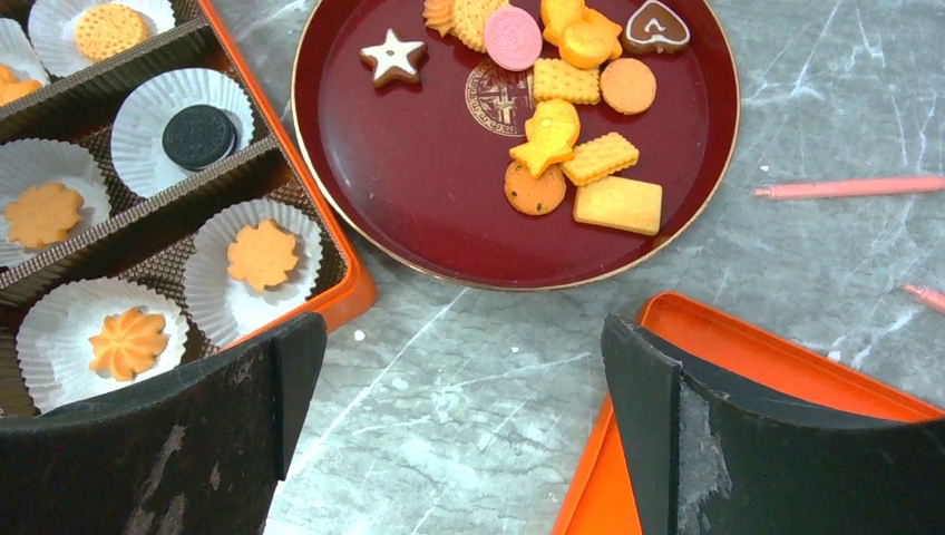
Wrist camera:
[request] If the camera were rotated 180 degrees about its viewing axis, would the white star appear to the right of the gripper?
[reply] Yes
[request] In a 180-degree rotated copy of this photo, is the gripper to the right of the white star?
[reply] No
